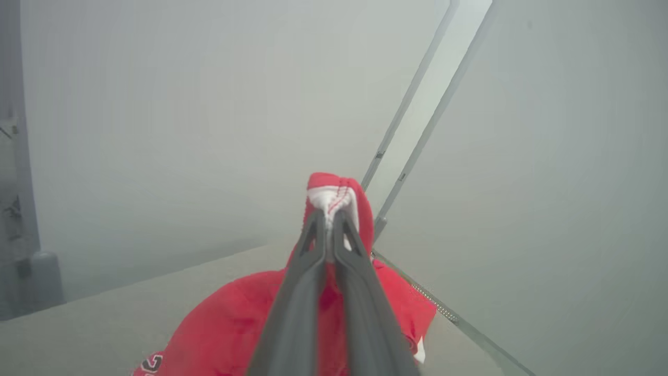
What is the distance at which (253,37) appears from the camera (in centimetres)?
48.3

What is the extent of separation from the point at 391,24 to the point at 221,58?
19.54 inches

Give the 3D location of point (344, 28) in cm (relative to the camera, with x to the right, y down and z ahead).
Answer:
(2.6, -41.4, 61.1)

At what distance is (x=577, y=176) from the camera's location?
28.29 inches

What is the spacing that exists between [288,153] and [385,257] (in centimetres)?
61.4

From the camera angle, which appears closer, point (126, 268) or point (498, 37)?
point (126, 268)

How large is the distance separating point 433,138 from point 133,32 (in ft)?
2.84

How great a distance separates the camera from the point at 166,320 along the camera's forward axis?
289 millimetres

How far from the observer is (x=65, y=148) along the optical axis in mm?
381

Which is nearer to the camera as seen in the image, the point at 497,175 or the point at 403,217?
the point at 497,175

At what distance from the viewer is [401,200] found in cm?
101.2

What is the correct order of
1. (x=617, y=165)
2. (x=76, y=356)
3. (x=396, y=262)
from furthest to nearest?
(x=396, y=262), (x=617, y=165), (x=76, y=356)

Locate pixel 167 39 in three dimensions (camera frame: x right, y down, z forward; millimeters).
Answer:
(-265, -255, 396)

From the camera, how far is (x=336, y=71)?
26.50 inches

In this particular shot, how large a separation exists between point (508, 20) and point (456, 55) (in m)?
0.17

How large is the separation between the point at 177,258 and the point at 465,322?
96.5 centimetres

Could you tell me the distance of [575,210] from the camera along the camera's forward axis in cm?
72.9

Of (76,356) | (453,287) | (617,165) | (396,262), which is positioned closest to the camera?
(76,356)

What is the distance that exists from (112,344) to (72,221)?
34.1cm

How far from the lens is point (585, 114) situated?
694mm

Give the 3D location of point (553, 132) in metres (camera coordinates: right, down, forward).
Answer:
(0.651, -0.201, 0.739)

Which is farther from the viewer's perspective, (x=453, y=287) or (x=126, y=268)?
(x=453, y=287)

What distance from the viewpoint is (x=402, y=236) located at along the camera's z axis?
40.46 inches
